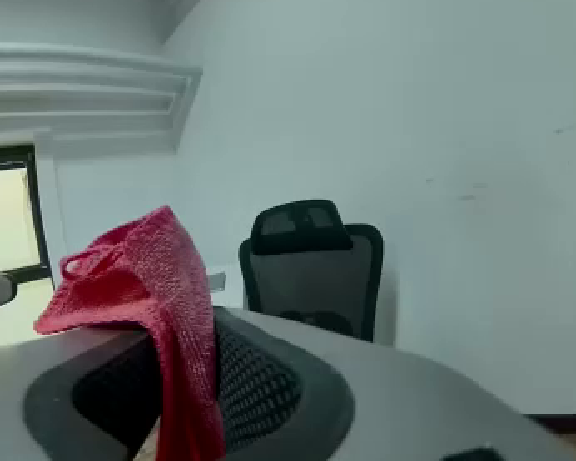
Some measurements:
Taking depth into account, the red knitted cloth at (140,278) and the surface at (17,59) are 58.1 in apart.
Given the surface at (17,59) and the red knitted cloth at (140,278), the farther one from the lens is the surface at (17,59).
The z-distance from the camera to the surface at (192,167) is 65.2 in.
The distance between the lens and the surface at (365,152) is 40.4 in.
The depth at the surface at (57,40) is 34.6 in.
The depth at the surface at (193,187) is 66.5 in.
